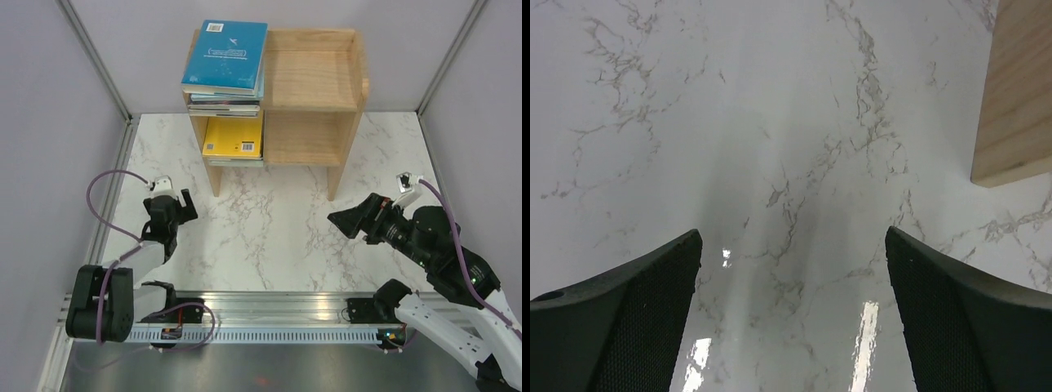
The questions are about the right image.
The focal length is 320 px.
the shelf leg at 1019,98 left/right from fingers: right by 13 cm
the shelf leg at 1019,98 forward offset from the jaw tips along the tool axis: 7 cm
